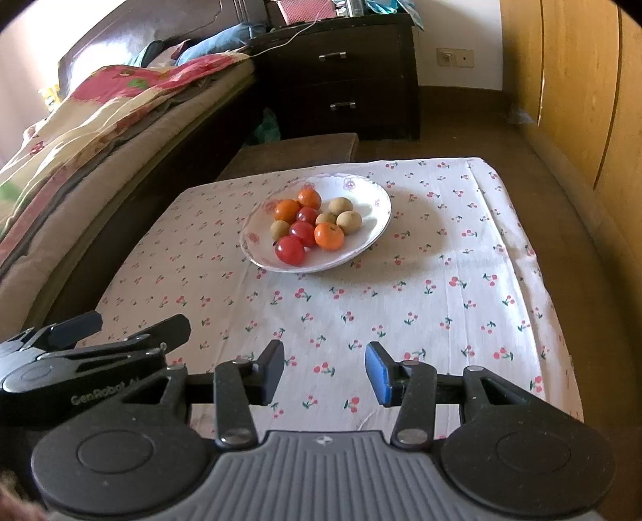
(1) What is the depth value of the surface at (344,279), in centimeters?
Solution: 32.0 centimeters
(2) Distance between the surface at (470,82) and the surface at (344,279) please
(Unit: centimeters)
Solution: 138.1 centimeters
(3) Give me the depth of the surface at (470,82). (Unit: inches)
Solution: 42.4 inches
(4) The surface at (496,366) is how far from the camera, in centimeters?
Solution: 22.1 centimeters
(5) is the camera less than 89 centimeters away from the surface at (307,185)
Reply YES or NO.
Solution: YES
